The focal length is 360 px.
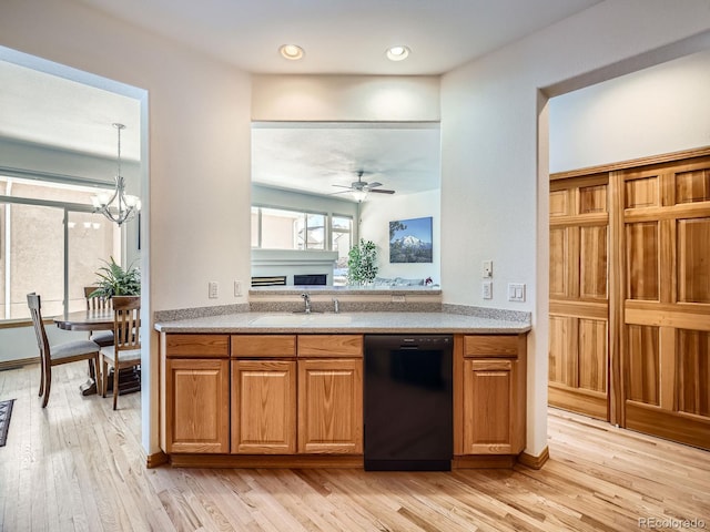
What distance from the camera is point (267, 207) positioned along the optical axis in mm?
7062

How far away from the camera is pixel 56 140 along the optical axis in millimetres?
4281

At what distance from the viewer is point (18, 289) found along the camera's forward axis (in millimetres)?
4473

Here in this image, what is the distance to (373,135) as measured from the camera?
4.31 metres

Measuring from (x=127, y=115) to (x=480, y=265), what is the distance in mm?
3720

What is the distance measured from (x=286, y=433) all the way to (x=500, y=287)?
1.65m

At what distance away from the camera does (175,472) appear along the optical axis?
7.20 ft

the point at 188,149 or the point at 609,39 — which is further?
the point at 188,149

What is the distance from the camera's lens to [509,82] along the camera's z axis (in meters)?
2.38

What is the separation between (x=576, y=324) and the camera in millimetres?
2996

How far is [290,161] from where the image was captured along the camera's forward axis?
17.5 feet

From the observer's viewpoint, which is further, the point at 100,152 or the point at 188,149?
the point at 100,152

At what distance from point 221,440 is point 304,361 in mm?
692

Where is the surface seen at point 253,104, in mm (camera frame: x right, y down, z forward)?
(-769, -1223, 2748)

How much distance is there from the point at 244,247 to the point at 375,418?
1.54 meters

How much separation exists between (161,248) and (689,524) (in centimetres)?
320

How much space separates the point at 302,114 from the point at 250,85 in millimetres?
455

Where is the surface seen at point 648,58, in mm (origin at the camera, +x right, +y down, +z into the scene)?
(1546, -1096, 1911)

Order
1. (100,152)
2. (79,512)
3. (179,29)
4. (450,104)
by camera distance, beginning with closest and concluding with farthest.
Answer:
(79,512), (179,29), (450,104), (100,152)

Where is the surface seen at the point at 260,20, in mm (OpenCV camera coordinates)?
(-559, -1449, 2139)

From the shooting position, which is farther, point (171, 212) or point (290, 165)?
point (290, 165)

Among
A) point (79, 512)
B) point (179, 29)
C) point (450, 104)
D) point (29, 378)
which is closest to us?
point (79, 512)

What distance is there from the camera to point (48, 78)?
9.57 feet
